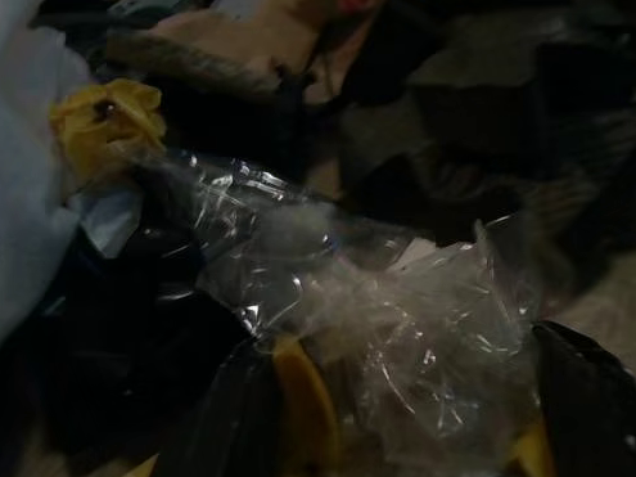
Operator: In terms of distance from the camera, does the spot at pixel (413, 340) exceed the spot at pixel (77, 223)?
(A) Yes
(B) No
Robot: (B)
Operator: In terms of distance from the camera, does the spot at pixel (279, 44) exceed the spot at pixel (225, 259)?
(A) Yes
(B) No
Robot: (A)
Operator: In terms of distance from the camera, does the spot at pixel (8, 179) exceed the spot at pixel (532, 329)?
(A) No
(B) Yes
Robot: (B)
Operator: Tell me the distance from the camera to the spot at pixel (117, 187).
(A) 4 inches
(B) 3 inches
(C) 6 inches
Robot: (C)
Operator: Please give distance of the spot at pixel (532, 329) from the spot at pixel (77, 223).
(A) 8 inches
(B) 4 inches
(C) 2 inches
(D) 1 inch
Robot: (B)
